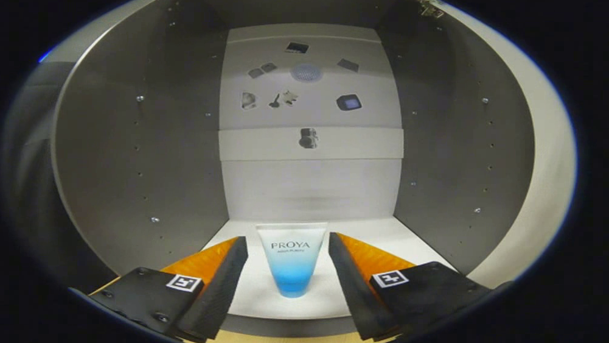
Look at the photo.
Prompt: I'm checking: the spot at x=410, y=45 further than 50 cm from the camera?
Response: no

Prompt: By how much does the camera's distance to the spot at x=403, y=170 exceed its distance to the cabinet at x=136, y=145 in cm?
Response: About 24.9 cm further away.

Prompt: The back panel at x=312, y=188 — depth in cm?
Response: 41.7 cm.

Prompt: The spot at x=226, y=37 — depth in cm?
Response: Around 36.0 cm.

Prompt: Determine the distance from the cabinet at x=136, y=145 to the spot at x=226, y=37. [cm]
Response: My estimate is 41.4 cm.

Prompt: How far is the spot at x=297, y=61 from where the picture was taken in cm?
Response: I'd estimate 37.7 cm.

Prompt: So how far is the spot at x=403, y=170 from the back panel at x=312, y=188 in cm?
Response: Roughly 20.5 cm in a straight line.

